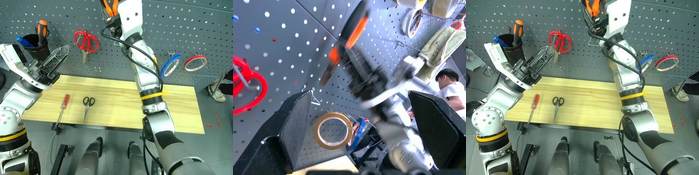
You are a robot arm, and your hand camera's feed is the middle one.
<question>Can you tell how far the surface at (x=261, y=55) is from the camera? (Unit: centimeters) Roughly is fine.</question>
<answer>21 centimeters</answer>
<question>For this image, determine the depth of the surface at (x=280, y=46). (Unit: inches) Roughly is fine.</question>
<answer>9 inches</answer>
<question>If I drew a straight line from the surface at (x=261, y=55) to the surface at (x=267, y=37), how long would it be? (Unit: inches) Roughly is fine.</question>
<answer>1 inch</answer>
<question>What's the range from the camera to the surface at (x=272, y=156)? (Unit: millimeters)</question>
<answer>61 millimeters</answer>
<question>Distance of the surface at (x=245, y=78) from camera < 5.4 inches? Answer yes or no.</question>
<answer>No</answer>
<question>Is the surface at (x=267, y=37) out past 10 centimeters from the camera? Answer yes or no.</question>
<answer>Yes</answer>
